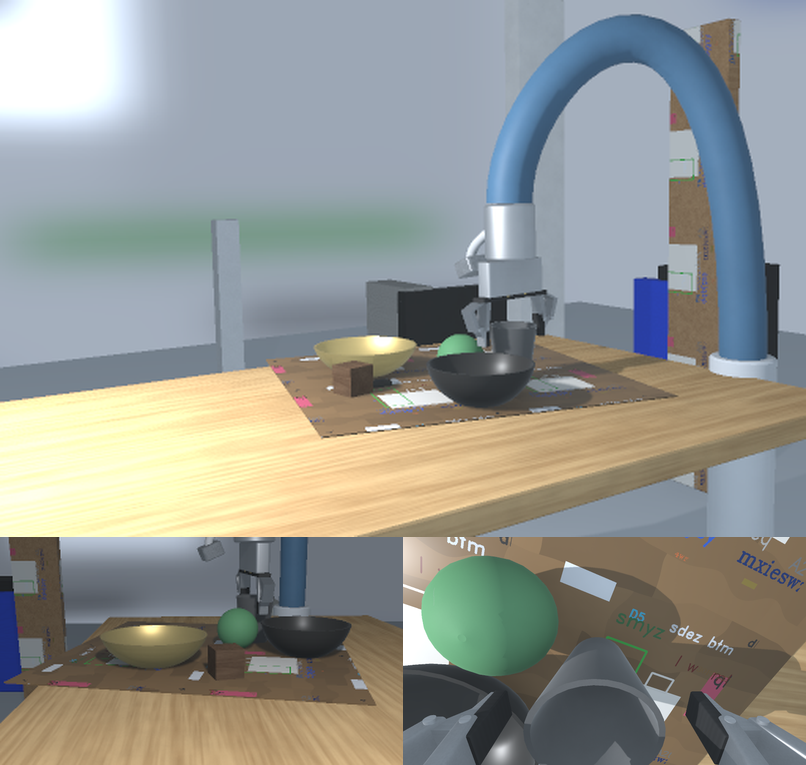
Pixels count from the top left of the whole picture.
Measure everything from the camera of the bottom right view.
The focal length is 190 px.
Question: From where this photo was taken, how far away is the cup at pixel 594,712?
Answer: Maybe 13.9 centimeters.

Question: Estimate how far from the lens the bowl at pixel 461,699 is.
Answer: Depth: 16.8 centimeters.

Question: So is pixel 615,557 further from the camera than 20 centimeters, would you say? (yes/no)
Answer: no

